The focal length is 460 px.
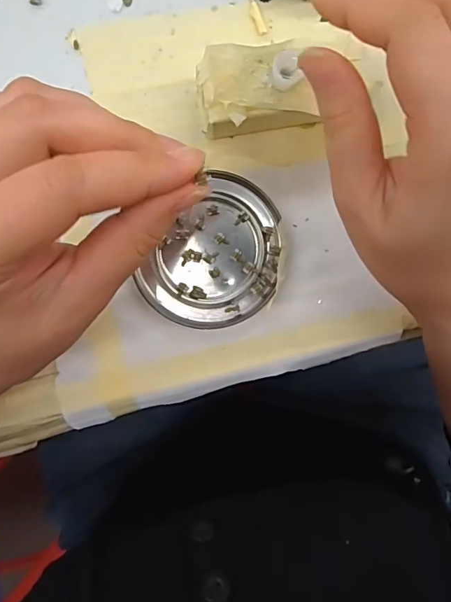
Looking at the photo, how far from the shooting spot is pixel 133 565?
22.4 centimetres

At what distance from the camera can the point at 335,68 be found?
0.14 meters

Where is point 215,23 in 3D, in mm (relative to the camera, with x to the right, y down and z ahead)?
(-6, -151, 232)

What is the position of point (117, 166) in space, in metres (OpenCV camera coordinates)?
(-0.031, -0.039, 0.130)

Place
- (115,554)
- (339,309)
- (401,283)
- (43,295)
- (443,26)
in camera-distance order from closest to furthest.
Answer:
(443,26), (43,295), (401,283), (115,554), (339,309)

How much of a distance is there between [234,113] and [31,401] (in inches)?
6.93

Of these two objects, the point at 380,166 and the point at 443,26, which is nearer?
the point at 443,26

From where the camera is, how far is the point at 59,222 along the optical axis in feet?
0.42

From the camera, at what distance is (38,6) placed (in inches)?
9.03

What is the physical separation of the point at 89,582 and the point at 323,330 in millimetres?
153

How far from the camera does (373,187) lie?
0.523ft

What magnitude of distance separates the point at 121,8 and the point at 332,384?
0.36 meters

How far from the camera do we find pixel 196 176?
145mm

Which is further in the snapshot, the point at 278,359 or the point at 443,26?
the point at 278,359

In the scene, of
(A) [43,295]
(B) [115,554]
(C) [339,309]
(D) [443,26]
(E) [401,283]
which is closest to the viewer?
(D) [443,26]

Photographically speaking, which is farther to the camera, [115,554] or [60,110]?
[115,554]

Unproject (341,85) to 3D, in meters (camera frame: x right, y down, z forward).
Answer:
(0.039, -0.073, 0.145)

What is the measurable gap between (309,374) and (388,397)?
0.242 ft

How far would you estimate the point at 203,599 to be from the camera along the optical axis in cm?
20.9

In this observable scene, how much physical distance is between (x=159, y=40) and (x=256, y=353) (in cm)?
17.7

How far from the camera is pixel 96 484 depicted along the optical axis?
0.44 meters

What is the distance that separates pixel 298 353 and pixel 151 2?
0.674 feet

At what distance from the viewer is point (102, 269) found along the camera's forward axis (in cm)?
15.4
